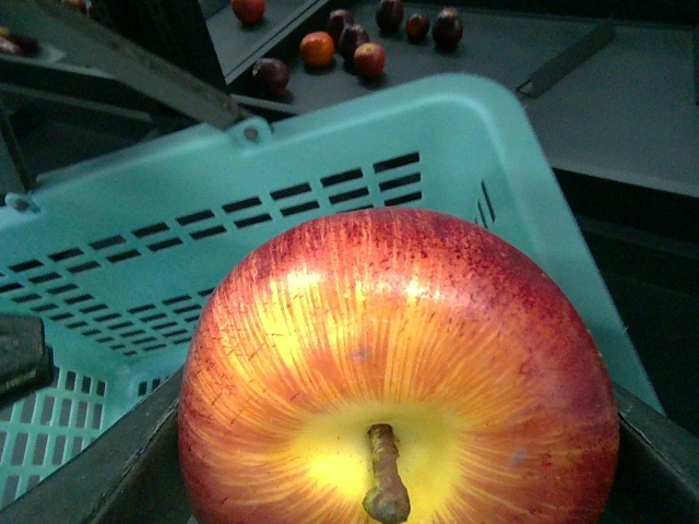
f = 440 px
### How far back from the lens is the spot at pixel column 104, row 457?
The depth of the spot at pixel column 104, row 457 is 64 mm.

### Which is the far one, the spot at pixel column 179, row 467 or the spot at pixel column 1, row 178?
Between the spot at pixel column 179, row 467 and the spot at pixel column 1, row 178, the more distant from the lens is the spot at pixel column 1, row 178.

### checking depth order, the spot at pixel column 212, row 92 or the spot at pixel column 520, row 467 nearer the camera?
Comparing the spot at pixel column 212, row 92 with the spot at pixel column 520, row 467, the nearer to the camera is the spot at pixel column 520, row 467.

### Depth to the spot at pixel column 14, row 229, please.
The distance between the camera and the spot at pixel column 14, row 229 comes out to 247 mm.

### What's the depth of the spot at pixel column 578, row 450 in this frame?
The z-distance from the camera to the spot at pixel column 578, row 450 is 63 mm.

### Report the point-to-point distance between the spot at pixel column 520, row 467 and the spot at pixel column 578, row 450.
The vector from the spot at pixel column 520, row 467 to the spot at pixel column 578, row 450 has a length of 9 mm.

